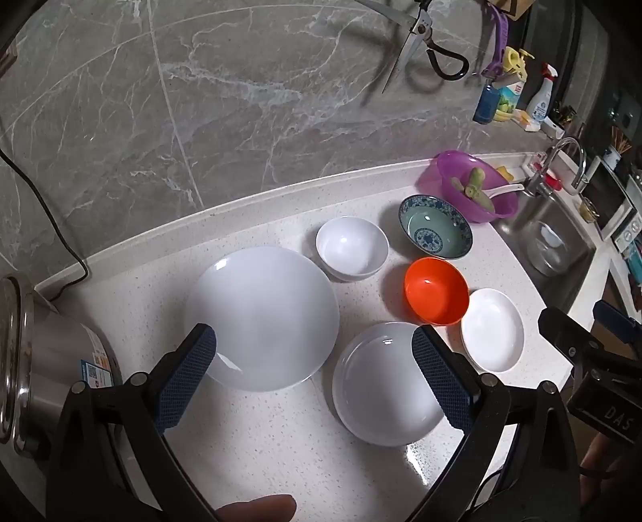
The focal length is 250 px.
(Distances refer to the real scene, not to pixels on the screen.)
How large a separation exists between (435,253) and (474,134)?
42.1 centimetres

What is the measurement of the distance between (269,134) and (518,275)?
616mm

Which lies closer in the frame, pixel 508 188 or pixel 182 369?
pixel 182 369

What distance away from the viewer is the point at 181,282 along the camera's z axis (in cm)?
42.0

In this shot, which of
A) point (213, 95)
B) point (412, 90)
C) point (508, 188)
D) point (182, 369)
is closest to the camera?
point (182, 369)

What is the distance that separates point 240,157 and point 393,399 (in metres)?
0.45

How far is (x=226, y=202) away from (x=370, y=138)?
1.022 feet

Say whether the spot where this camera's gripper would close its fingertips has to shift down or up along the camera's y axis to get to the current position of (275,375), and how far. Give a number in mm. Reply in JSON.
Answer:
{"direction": "down", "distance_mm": 124}

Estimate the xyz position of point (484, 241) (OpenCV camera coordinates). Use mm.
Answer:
(415, -62, 497)

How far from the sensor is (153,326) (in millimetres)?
369

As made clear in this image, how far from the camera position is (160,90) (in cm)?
21.9

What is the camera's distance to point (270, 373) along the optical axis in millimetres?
331

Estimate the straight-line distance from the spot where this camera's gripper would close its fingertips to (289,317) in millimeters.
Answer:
269

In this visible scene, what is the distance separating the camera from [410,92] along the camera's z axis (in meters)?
0.36

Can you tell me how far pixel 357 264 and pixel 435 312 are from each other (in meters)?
0.17

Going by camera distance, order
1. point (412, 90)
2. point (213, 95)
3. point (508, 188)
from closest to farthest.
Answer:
1. point (213, 95)
2. point (412, 90)
3. point (508, 188)

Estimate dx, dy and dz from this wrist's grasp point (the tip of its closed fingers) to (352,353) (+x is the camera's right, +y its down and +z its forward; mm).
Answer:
(55, 96, 220)

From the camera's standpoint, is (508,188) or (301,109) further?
(508,188)

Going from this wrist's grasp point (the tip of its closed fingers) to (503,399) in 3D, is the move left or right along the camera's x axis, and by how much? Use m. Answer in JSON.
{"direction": "right", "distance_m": 0.059}

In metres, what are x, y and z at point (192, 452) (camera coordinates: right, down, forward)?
(-0.180, 0.270, 0.245)

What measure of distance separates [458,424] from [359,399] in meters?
0.28

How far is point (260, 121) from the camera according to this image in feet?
1.09

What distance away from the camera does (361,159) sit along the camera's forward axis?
1.562ft

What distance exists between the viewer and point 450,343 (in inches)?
14.03

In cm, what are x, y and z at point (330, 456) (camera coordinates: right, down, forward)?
(1.9, 25.7, 25.8)

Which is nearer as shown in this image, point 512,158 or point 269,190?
point 269,190

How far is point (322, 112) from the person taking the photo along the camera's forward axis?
0.36 meters
